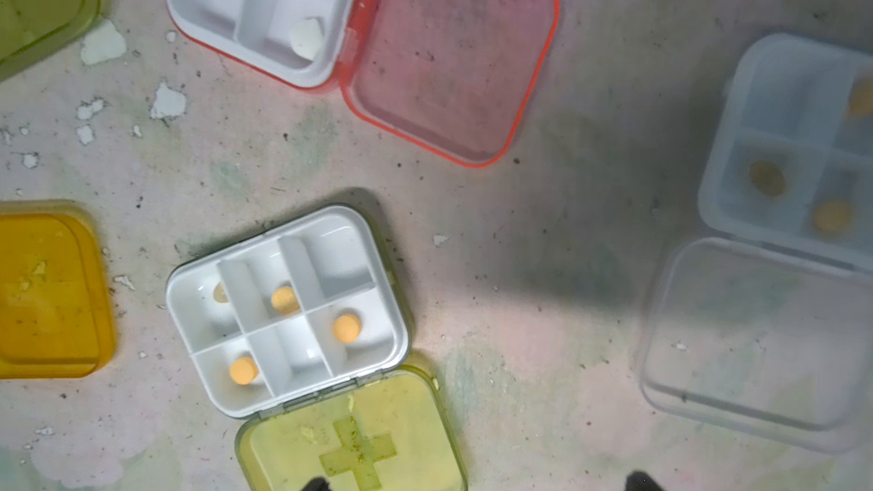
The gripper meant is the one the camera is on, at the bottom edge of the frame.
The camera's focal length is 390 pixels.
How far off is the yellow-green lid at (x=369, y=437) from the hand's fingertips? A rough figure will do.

11 centimeters from the fingertips.

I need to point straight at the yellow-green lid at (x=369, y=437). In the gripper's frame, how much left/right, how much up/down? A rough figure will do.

It's 5 centimeters left and 6 centimeters down.

